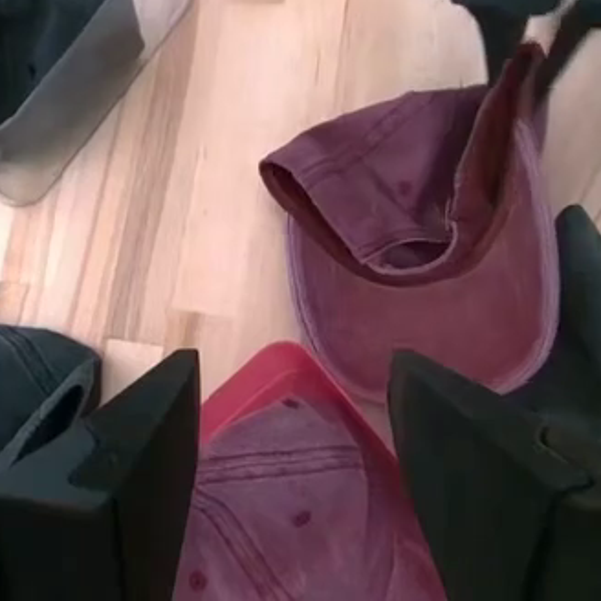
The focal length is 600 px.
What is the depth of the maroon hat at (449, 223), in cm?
34.4
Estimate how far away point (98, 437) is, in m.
0.071
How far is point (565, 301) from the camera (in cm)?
33.0
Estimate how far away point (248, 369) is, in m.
0.341
